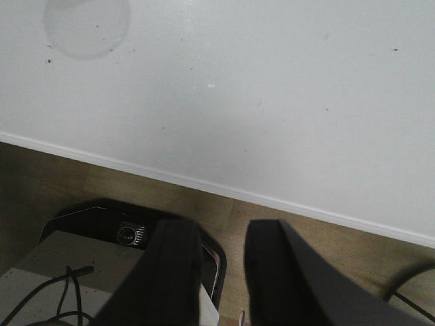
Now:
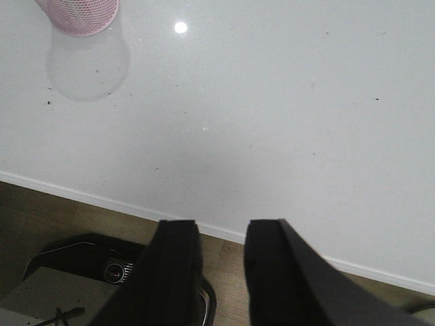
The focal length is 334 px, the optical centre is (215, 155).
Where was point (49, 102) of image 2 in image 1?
[49, 61]
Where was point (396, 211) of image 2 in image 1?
[412, 168]
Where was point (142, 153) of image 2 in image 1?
[147, 113]
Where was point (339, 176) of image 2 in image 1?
[353, 133]
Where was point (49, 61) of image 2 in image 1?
[47, 16]
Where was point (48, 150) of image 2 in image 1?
[51, 110]
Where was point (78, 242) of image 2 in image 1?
[90, 206]
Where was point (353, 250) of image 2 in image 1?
[366, 208]
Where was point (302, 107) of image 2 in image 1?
[314, 60]
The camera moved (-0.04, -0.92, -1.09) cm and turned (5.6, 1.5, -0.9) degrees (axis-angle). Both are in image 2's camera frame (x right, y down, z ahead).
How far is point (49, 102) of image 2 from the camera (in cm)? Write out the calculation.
In image 1: (49, 61)
Lens distortion: small
With the camera's turn undone = (49, 61) rotated by (-5.6, -1.5, 0.9) degrees = (43, 92)
Shift in y = 92 - 102 = -10 px
Pixels from centre = 92 - 155 = -63 px
Depth = (focal length * move down - pixels from centre * move ahead) / shift = (334 * (-0.92) - (-63) * (-1.09)) / (-10) = (-307.28 - 68.67) / (-10) = -375.95 / (-10) = 37.6 cm
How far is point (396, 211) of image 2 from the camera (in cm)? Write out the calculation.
In image 1: (412, 168)
Lens distortion: small
With the camera's turn undone = (412, 168) rotated by (-5.6, -1.5, 0.9) degrees = (402, 204)
Shift in y = 204 - 211 = -7 px, too small to triangulate
Depth: about 34.6 cm
